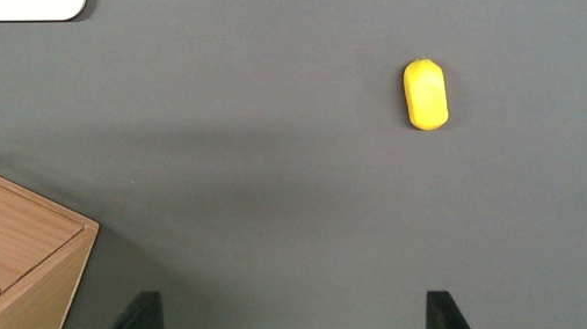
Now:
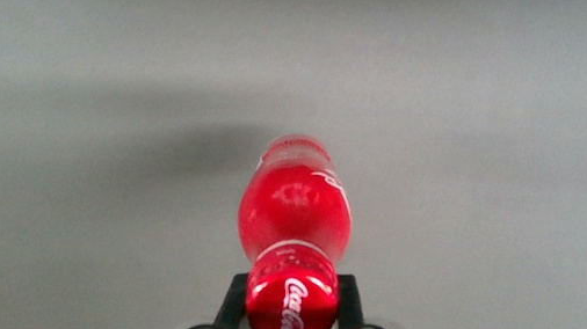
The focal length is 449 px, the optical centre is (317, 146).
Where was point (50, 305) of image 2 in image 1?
[185, 164]
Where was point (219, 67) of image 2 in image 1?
out of view
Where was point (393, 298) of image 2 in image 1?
[516, 160]
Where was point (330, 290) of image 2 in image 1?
moved
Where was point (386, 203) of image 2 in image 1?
[511, 53]
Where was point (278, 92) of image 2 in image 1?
out of view
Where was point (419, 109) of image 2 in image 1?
out of view
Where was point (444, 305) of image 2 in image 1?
[571, 169]
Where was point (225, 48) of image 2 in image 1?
out of view
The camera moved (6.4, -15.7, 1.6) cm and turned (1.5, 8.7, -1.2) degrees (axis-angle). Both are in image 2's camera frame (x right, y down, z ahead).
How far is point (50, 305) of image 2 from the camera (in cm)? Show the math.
Match in image 1: (185, 164)
Lens distortion: small
Without the rotation = (185, 164) rotated by (-1.5, -8.7, 1.2) degrees = (106, 174)
Shift in y = 174 − 305 = -131 px
Pixels from centre = 174 − 146 = 28 px
Depth = (focal length × move down − pixels from centre × move ahead) / shift = (449 × (-15.7) − 28 × 1.6) / (-131) = (-7049.3 − 44.8) / (-131) = -7094.1 / (-131) = 54.2 cm
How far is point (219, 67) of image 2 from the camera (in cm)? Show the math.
Match in image 1: out of view, so can't triangulate
Estimated depth ≈ 46.8 cm
